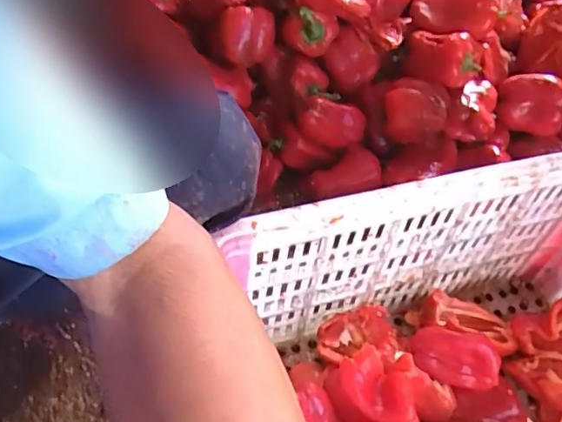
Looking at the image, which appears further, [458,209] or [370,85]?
[370,85]

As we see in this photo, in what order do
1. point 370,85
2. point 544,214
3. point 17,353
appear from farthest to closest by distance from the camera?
point 370,85, point 17,353, point 544,214

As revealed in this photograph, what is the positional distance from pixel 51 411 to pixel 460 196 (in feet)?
1.781

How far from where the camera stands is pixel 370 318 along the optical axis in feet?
2.276

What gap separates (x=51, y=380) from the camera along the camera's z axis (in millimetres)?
710

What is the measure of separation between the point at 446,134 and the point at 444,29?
0.196 metres

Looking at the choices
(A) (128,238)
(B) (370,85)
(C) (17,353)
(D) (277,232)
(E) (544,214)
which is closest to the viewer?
(A) (128,238)

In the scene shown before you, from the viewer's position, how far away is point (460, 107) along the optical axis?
87.5cm

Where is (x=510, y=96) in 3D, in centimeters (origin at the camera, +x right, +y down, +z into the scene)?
(37.8, -19.0, 91.9)

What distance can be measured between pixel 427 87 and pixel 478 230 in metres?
0.316

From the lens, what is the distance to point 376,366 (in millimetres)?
597

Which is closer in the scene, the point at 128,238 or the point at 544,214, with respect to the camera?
the point at 128,238

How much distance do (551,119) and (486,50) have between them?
0.527ft

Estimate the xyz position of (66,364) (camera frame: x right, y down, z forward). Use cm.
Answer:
(-27.5, 19.6, 72.0)

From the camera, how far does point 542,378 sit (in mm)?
664

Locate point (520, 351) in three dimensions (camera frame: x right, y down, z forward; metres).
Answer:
(0.305, 0.179, 0.717)

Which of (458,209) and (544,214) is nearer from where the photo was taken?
(458,209)

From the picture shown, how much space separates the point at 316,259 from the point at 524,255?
33.3 cm

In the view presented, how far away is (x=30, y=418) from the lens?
0.680 metres

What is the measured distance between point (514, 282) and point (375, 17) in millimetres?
506

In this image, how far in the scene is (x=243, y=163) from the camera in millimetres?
463

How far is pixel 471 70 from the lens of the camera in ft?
2.891

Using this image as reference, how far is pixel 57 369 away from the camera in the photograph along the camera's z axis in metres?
0.716
